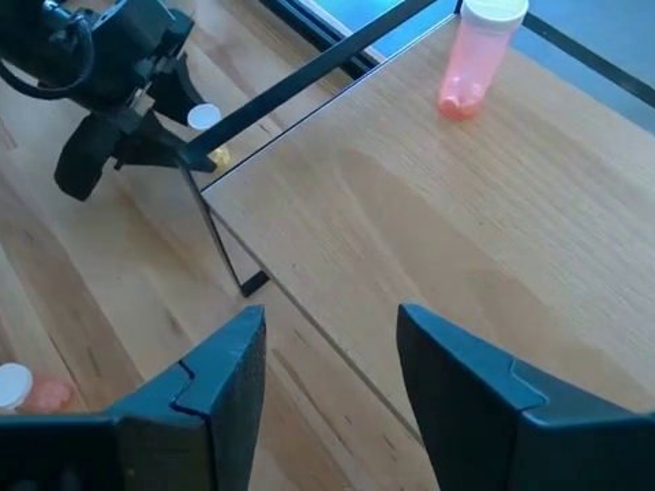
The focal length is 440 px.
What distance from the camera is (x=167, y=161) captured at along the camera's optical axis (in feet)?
1.160

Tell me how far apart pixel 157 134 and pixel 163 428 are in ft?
1.112

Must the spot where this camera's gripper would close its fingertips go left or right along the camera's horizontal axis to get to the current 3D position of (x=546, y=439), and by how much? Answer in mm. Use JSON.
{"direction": "right", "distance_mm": 24}

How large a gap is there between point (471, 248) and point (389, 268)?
0.041 m

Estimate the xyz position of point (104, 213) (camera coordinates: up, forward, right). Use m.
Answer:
(0.029, 0.382, -0.200)

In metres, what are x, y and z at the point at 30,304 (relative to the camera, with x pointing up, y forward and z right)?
(-0.049, 0.344, -0.244)

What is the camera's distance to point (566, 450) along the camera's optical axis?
0.173 feet

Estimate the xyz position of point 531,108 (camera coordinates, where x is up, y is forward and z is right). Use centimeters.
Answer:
(7.6, 25.3, 11.3)

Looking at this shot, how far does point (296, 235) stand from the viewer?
0.212 metres

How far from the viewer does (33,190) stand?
391 millimetres

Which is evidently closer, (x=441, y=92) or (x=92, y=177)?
(x=441, y=92)

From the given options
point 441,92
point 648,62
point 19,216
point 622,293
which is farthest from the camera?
point 648,62

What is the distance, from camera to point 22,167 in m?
0.402

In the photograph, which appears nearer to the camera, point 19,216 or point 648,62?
point 19,216

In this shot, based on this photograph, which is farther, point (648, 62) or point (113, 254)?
point (648, 62)

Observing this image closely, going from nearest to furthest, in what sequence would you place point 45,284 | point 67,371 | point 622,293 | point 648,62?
point 622,293 → point 67,371 → point 45,284 → point 648,62

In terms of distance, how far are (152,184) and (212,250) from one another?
9.1 cm

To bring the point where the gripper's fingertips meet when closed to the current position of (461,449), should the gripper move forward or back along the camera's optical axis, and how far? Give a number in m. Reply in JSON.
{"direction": "back", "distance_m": 0.033}

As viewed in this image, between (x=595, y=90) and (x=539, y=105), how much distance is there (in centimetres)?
159.0

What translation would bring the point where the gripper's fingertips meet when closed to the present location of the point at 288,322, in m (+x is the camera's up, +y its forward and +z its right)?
(-0.041, 0.236, -0.034)

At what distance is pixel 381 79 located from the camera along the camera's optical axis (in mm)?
258

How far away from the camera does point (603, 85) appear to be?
1.568 metres

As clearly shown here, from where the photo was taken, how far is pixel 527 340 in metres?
0.195

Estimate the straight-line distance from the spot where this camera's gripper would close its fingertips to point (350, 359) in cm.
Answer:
8.4

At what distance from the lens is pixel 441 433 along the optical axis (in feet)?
0.276

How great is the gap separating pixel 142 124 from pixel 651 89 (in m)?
1.799

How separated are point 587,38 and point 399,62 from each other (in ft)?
5.844
